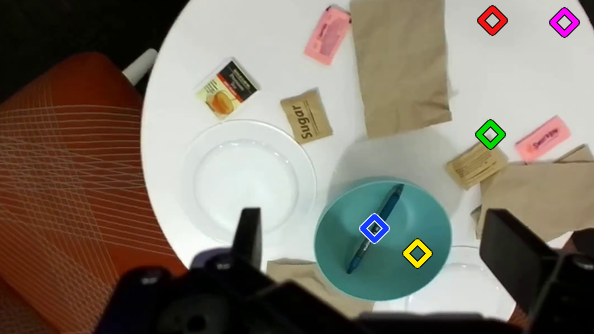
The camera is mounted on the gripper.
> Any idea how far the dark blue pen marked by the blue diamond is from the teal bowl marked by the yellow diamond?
Around 3in.
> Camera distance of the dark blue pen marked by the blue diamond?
Around 21in.
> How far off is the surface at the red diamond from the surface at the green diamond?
Around 5in.
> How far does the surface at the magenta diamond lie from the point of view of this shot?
Around 19in.
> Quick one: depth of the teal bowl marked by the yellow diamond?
Around 21in.
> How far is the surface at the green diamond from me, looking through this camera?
Around 21in.
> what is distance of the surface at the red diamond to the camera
Around 19in.
